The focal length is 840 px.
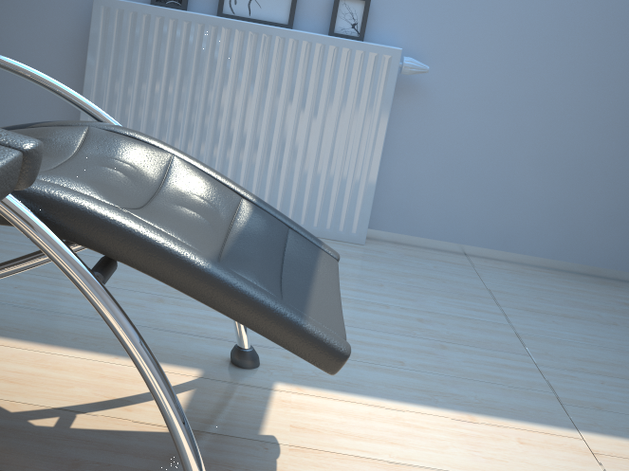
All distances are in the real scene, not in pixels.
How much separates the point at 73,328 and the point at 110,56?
1434mm

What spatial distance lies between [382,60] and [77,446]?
2.06 metres

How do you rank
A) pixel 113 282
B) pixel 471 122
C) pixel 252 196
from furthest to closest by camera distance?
1. pixel 471 122
2. pixel 113 282
3. pixel 252 196

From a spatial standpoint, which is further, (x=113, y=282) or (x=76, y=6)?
(x=76, y=6)

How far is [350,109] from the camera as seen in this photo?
328 cm

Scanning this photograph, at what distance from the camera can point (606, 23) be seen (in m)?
3.31

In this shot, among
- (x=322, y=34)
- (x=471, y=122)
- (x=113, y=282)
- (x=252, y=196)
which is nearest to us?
(x=252, y=196)

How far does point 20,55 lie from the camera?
3.33 metres

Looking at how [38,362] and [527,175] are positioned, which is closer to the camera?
[38,362]

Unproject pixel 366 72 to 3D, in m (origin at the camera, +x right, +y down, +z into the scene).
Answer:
(0.20, -0.63, 3.24)

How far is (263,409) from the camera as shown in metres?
1.90

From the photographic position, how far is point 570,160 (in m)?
3.46

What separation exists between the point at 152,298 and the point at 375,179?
1.23 meters

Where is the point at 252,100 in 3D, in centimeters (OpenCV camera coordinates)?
(-24, -53, 326)

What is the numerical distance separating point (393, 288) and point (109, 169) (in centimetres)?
150

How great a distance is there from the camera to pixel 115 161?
66.5 inches

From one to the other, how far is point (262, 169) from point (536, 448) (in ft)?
5.67

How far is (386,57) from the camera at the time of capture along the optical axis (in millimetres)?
3224

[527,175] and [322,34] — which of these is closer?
[322,34]

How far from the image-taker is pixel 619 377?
2484mm

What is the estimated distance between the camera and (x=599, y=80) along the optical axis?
3374 mm

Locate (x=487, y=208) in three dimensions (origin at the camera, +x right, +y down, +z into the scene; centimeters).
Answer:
(72, -12, 351)

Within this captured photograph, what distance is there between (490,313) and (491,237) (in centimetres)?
75
